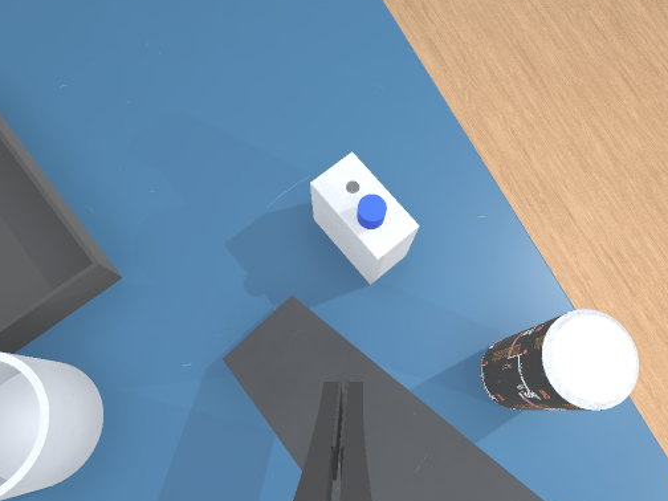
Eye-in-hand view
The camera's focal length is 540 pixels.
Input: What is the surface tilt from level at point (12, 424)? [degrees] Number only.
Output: 0
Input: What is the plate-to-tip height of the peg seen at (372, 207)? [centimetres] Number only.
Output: 1.6
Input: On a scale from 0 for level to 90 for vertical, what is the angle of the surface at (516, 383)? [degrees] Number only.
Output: 90
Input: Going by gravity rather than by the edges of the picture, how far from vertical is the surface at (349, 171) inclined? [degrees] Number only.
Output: 90
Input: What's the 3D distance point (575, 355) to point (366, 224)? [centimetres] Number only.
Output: 14.8
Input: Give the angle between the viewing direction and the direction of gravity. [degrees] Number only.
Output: 16
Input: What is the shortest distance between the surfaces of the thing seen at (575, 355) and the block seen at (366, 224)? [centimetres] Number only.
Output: 9.6
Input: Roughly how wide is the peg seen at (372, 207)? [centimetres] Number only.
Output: 1.9
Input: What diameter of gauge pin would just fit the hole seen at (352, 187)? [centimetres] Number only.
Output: 0.9
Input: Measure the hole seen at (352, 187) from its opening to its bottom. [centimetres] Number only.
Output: 1.7
